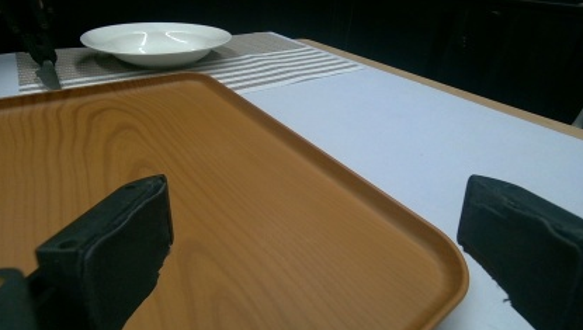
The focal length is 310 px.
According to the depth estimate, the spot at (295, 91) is 39.7 cm from the camera.
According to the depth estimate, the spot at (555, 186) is 25.4 cm from the camera.
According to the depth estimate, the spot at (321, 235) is 18.6 cm from the camera.
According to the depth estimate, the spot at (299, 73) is 46.1 cm from the camera.
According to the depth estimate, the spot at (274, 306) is 14.6 cm from the camera.
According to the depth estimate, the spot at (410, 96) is 40.9 cm from the camera.
